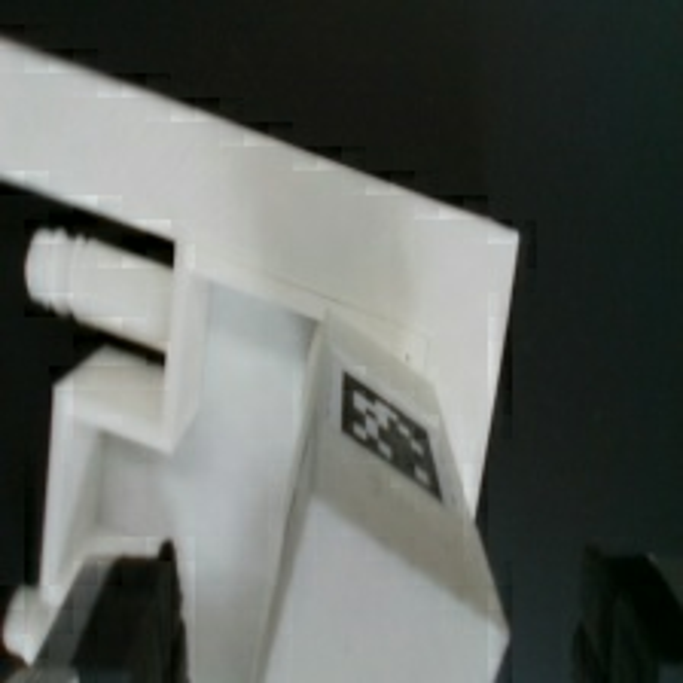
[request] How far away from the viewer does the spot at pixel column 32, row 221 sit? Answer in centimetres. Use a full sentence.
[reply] Seen from the camera, the spot at pixel column 32, row 221 lies at a depth of 16.0 centimetres.
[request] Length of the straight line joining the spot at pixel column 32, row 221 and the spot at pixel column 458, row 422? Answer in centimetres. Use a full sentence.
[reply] The direct distance between the spot at pixel column 32, row 221 and the spot at pixel column 458, row 422 works out to 14.3 centimetres.
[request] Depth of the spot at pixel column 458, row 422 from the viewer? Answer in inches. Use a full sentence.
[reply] The distance between the lens and the spot at pixel column 458, row 422 is 5.4 inches.
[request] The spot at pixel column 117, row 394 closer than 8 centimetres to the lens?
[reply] no
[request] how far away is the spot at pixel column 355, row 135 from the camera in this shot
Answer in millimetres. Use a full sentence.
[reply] From the viewpoint of this photo, the spot at pixel column 355, row 135 is 156 millimetres away.
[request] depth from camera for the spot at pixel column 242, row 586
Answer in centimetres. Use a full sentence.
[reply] The depth of the spot at pixel column 242, row 586 is 17.4 centimetres.
